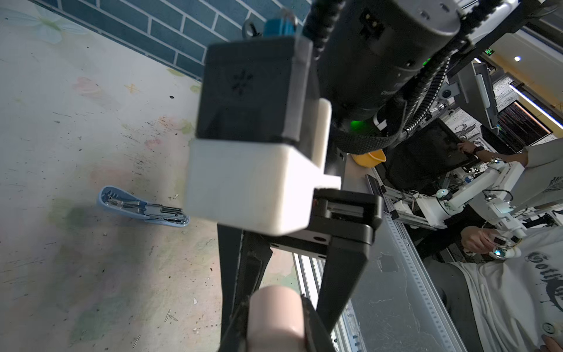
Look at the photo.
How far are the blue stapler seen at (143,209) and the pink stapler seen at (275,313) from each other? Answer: ~26.2 centimeters
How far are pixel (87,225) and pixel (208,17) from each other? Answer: ~46.1 centimeters
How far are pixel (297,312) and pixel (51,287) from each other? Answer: ~26.7 centimeters
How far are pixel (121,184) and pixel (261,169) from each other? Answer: ~32.0 centimeters
